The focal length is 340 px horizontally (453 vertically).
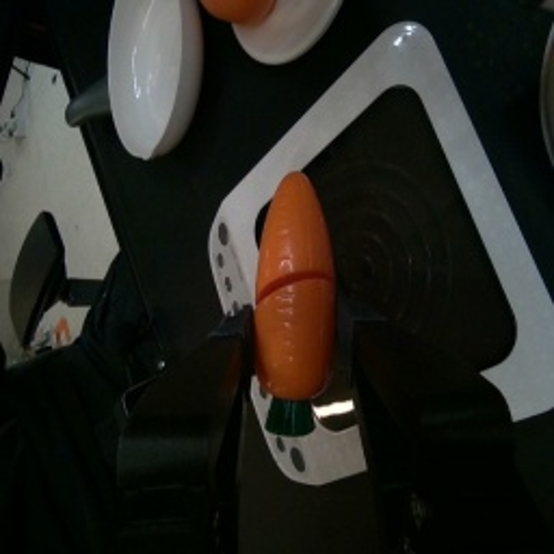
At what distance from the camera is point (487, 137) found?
6.83 inches

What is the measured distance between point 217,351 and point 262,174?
14.0 cm

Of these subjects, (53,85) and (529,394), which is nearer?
(529,394)

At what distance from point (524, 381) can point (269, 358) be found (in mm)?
117

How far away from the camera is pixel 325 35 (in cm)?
22.2

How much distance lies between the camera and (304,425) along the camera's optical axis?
5.11 inches

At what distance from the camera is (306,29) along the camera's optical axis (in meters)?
0.223

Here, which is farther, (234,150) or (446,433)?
(234,150)

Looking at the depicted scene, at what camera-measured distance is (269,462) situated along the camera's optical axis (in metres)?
0.265

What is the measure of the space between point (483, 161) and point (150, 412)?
0.160 m

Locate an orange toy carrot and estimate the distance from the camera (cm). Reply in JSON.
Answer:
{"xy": [293, 271], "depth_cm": 13.4}

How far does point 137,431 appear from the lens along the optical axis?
7.2 centimetres

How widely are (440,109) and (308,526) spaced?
0.729 ft

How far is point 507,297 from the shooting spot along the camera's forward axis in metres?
0.153

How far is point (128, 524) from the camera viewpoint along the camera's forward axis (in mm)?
66

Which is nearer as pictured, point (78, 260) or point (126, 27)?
point (126, 27)

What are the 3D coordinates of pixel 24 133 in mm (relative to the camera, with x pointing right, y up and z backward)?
(-1636, 708, -2180)

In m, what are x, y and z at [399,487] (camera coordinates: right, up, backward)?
(0.037, -0.047, -0.101)
